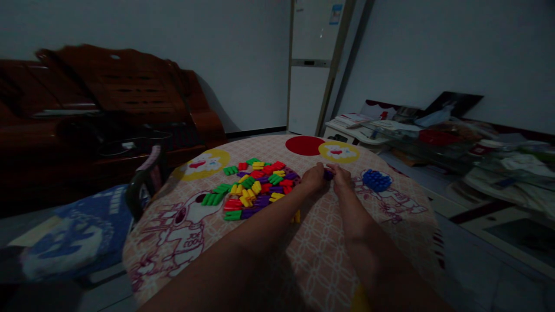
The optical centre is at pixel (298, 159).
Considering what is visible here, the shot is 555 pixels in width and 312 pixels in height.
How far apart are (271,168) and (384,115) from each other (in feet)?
4.08

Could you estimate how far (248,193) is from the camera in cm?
38.1

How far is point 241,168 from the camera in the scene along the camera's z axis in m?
0.50

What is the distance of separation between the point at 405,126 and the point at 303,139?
32.59 inches

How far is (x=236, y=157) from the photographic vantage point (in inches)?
22.27

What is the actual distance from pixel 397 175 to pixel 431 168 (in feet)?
3.12

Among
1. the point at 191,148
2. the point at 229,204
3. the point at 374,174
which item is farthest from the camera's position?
the point at 191,148

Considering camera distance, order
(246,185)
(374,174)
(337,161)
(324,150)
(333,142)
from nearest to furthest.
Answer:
(246,185) < (374,174) < (337,161) < (324,150) < (333,142)

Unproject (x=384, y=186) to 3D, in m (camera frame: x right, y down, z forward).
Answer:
(0.272, 0.112, 0.430)

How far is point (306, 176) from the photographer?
400mm

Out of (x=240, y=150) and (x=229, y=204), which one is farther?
(x=240, y=150)

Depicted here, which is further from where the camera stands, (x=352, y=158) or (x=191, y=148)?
(x=191, y=148)

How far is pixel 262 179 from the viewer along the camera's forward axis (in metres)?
0.44

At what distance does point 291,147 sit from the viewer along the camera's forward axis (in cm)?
67.1

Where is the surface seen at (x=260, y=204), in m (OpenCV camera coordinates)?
(-0.105, 0.164, 0.379)

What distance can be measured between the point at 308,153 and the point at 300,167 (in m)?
0.12

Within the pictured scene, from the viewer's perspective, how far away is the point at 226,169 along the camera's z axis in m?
0.49

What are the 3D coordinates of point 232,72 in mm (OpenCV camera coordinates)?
(-758, -1348, 1575)

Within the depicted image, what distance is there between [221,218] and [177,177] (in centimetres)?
27.7

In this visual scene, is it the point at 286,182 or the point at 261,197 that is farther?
the point at 286,182

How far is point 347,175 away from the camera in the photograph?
41.1 cm

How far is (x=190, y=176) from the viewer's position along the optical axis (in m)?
0.47

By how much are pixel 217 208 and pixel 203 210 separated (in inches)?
1.26
